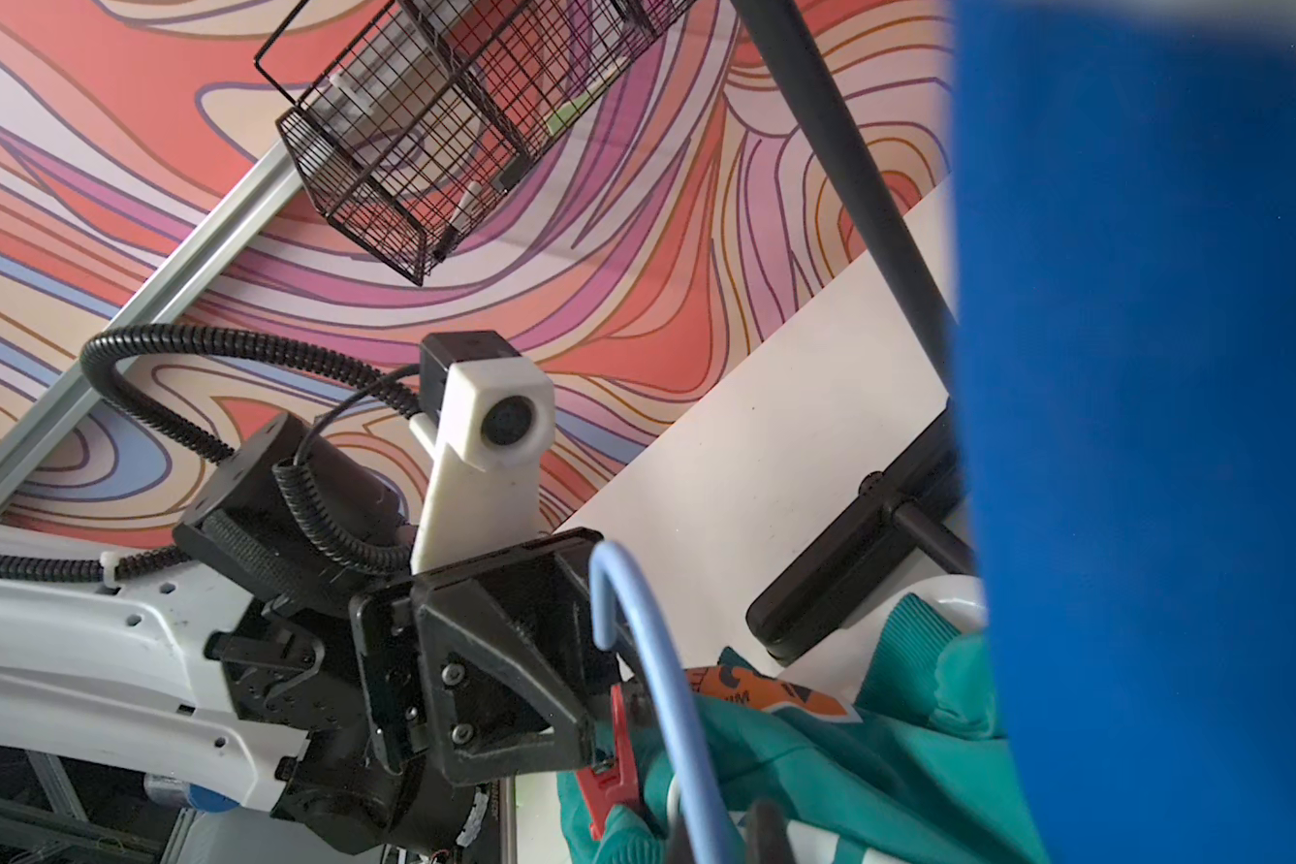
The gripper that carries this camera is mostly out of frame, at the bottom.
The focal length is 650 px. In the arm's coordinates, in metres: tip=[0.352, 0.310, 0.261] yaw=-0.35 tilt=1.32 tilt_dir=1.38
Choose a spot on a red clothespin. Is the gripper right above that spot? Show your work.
Red clothespin: pixel (609, 766)
Spot straight below the gripper: (740, 843)
Offset right in the image ≈ -0.084 m
Offset up in the image ≈ 0.052 m
Image right, in the arm's axes = (cos(yaw), sin(yaw)) = (cos(-0.35), sin(-0.35)) = (0.939, -0.343)
Image up, in the arm's axes = (-sin(yaw), cos(yaw)) = (0.343, 0.939)
Move = offset right · image right + offset up · image up = -0.084 · (0.939, -0.343) + 0.052 · (0.343, 0.939) = (-0.061, 0.078) m
New position = tip + move = (0.352, 0.310) + (-0.061, 0.078) = (0.291, 0.388) m
Distance to move = √((-0.061)² + 0.078²) = 0.099 m
Lined up (within 0.02 m)? 0.099 ≥ 0.02, so no
